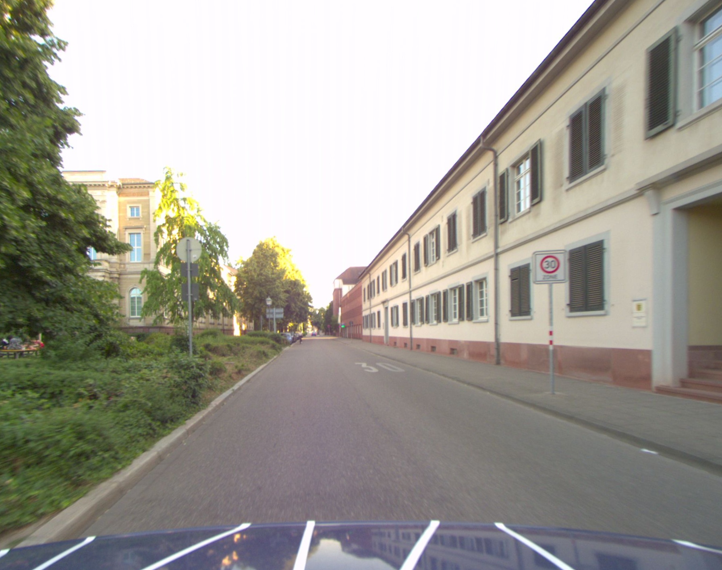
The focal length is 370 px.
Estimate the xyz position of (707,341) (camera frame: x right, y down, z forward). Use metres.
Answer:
(6.35, 1.14, 7.72)

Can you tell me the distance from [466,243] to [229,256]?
83.2ft

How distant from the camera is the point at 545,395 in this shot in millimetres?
8656

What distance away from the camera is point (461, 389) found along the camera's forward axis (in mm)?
10357

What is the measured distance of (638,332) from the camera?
833 centimetres

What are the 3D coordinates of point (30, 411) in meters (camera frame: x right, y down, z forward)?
(-4.78, 1.79, 4.49)

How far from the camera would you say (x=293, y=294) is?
2315 inches

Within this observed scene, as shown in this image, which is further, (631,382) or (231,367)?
(231,367)

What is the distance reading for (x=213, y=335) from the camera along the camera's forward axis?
22.8 m

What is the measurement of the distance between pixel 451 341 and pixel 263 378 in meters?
9.87

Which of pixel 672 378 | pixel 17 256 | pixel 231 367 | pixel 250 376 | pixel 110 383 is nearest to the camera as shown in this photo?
pixel 110 383

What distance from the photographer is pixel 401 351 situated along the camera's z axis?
1002 inches

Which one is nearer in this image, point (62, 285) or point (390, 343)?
point (62, 285)

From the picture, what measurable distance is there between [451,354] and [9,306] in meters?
16.6

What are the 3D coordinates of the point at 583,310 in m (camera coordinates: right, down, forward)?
(5.42, 0.72, 9.99)

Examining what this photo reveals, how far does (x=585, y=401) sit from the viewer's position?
7911 mm

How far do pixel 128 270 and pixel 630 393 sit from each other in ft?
145

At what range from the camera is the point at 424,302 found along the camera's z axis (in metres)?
22.6

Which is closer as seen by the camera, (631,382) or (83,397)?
(83,397)

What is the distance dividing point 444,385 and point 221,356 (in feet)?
36.6

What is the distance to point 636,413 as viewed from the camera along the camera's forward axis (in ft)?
22.2

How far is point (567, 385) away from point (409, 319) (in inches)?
633

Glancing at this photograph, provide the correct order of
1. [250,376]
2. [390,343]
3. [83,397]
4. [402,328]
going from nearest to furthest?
[83,397] → [250,376] → [402,328] → [390,343]
